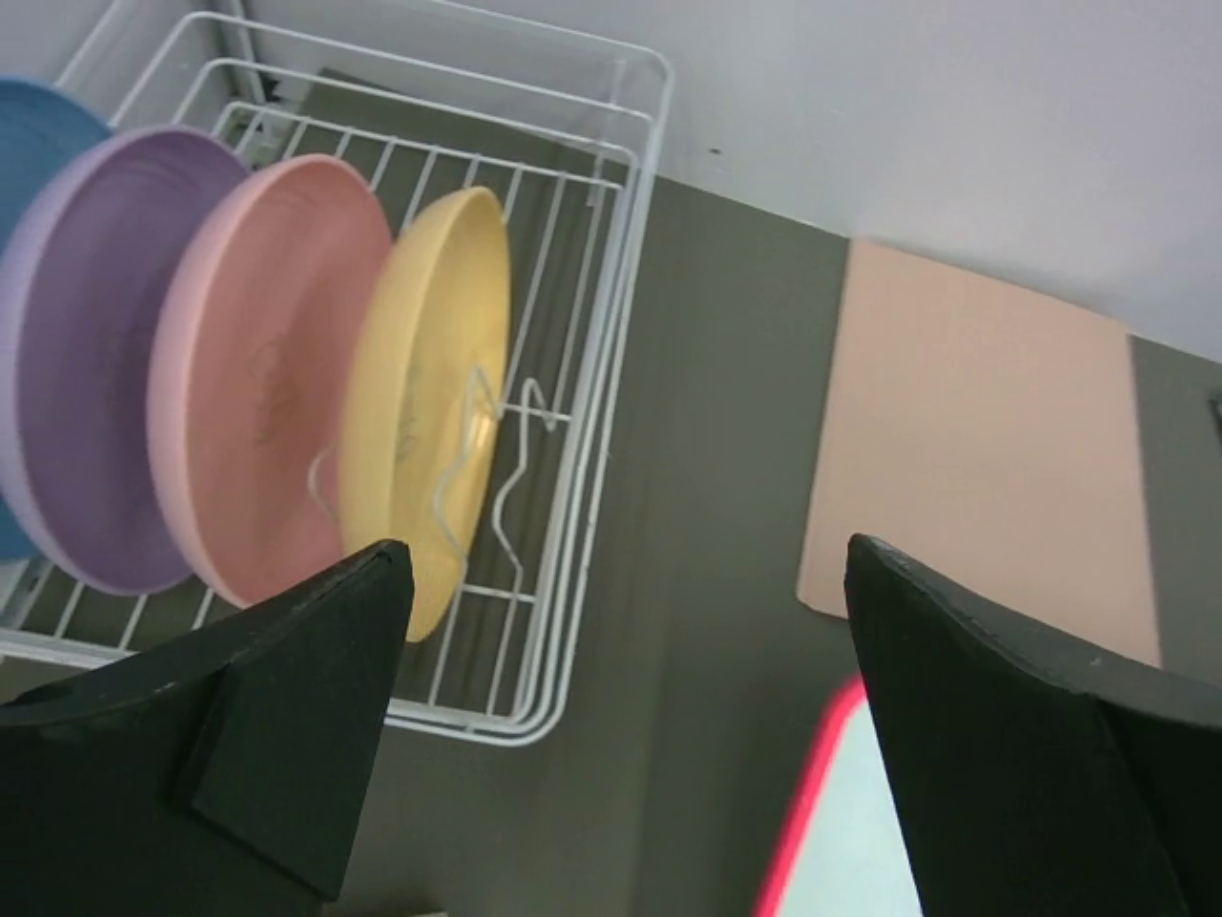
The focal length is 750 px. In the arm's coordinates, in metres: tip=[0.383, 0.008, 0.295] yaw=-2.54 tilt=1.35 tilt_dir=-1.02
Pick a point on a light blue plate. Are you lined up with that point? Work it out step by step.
Light blue plate: pixel (48, 128)
Where the gripper would land, going straight down: (506, 721)
Gap right in the image ≈ -0.215 m
Gap up in the image ≈ 0.206 m
Image right, in the arm's axes = (cos(yaw), sin(yaw)) = (cos(-2.54), sin(-2.54)) = (-0.824, -0.566)
Image up, in the arm's axes = (-sin(yaw), cos(yaw)) = (0.566, -0.824)
Move = gap right × image right + gap up × image up = -0.215 × (-0.824, -0.566) + 0.206 × (0.566, -0.824) = (0.294, -0.048) m
Target = tip + move = (0.383, 0.008) + (0.294, -0.048) = (0.677, -0.040) m
Distance to move = √(0.294² + (-0.048)²) = 0.298 m
Lined up (within 0.02 m)? 0.298 ≥ 0.02, so no
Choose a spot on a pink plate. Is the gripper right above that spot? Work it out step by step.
Pink plate: pixel (273, 281)
Where the gripper would land, going straight down: (506, 721)
Gap right in the image ≈ -0.116 m
Gap up in the image ≈ 0.147 m
Image right, in the arm's axes = (cos(yaw), sin(yaw)) = (cos(-2.54), sin(-2.54)) = (-0.824, -0.566)
Image up, in the arm's axes = (-sin(yaw), cos(yaw)) = (0.566, -0.824)
Move = gap right × image right + gap up × image up = -0.116 × (-0.824, -0.566) + 0.147 × (0.566, -0.824) = (0.179, -0.055) m
Target = tip + move = (0.383, 0.008) + (0.179, -0.055) = (0.562, -0.047) m
Distance to move = √(0.179² + (-0.055)²) = 0.187 m
Lined up (within 0.02 m)? 0.187 ≥ 0.02, so no
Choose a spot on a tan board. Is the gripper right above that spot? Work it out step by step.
Tan board: pixel (978, 447)
Where the gripper would land, going straight down: (506, 721)
Gap right in the image ≈ 0.316 m
Gap up in the image ≈ 0.197 m
Image right, in the arm's axes = (cos(yaw), sin(yaw)) = (cos(-2.54), sin(-2.54)) = (-0.824, -0.566)
Image up, in the arm's axes = (-sin(yaw), cos(yaw)) = (0.566, -0.824)
Move = gap right × image right + gap up × image up = 0.316 × (-0.824, -0.566) + 0.197 × (0.566, -0.824) = (-0.149, -0.341) m
Target = tip + move = (0.383, 0.008) + (-0.149, -0.341) = (0.234, -0.333) m
Distance to move = √((-0.149)² + (-0.341)²) = 0.372 m
Lined up (within 0.02 m)? 0.372 ≥ 0.02, so no
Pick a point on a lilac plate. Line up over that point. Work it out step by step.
Lilac plate: pixel (100, 243)
Where the gripper would land, going straight down: (506, 721)
Gap right in the image ≈ -0.173 m
Gap up in the image ≈ 0.142 m
Image right, in the arm's axes = (cos(yaw), sin(yaw)) = (cos(-2.54), sin(-2.54)) = (-0.824, -0.566)
Image up, in the arm's axes = (-sin(yaw), cos(yaw)) = (0.566, -0.824)
Move = gap right × image right + gap up × image up = -0.173 × (-0.824, -0.566) + 0.142 × (0.566, -0.824) = (0.223, -0.019) m
Target = tip + move = (0.383, 0.008) + (0.223, -0.019) = (0.606, -0.011) m
Distance to move = √(0.223² + (-0.019)²) = 0.224 m
Lined up before the move (within 0.02 m)? 0.224 ≥ 0.02, so no
